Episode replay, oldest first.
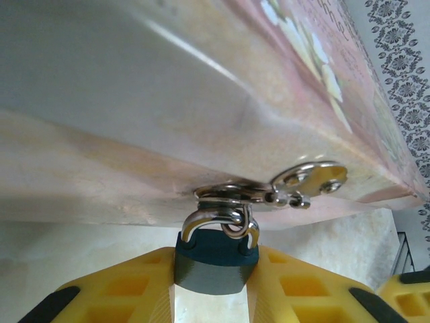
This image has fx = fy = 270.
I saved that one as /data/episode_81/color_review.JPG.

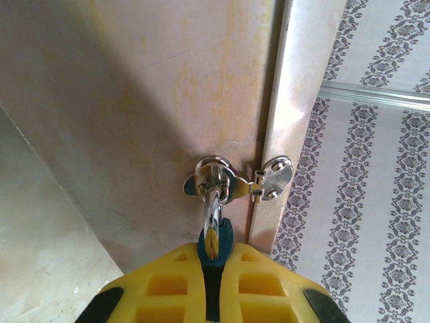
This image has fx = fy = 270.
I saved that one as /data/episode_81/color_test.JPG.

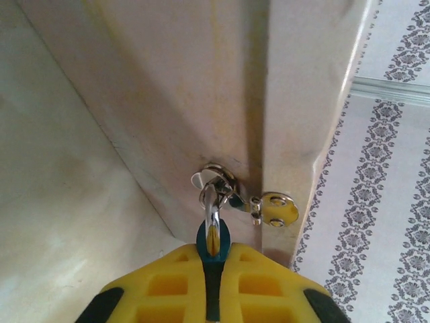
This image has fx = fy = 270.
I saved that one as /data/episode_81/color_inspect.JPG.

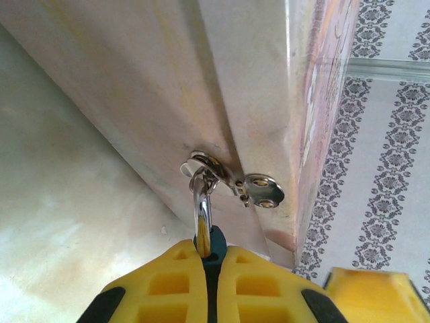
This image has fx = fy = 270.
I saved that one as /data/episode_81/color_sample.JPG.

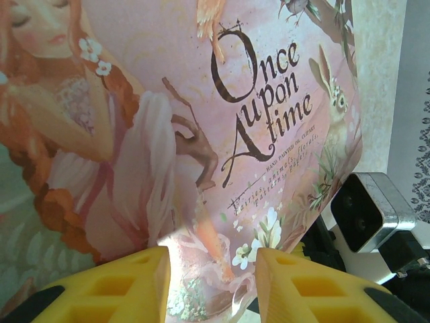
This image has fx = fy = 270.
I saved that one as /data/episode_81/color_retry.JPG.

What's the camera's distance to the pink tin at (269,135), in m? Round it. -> Around 0.12 m.
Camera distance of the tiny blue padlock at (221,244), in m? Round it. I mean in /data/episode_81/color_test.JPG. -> 0.08 m, roughly.
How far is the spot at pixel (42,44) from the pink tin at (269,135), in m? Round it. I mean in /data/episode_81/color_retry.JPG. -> Roughly 0.09 m.
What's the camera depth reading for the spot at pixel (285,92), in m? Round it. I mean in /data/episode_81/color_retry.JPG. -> 0.13 m.
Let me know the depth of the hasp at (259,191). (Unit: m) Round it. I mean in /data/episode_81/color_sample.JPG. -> Roughly 0.08 m.
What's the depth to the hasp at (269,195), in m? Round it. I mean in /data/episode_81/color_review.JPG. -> Estimated at 0.07 m.
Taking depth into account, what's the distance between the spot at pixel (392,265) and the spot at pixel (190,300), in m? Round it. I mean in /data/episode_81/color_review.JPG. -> That's roughly 0.48 m.
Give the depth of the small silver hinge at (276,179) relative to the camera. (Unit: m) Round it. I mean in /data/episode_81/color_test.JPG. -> Approximately 0.09 m.
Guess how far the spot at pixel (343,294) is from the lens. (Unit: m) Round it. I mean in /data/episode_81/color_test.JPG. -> 0.65 m or so.
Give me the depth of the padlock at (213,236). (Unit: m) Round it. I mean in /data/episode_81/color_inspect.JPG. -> Maybe 0.08 m.
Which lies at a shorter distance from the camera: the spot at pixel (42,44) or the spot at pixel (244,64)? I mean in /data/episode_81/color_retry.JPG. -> Closer: the spot at pixel (42,44)
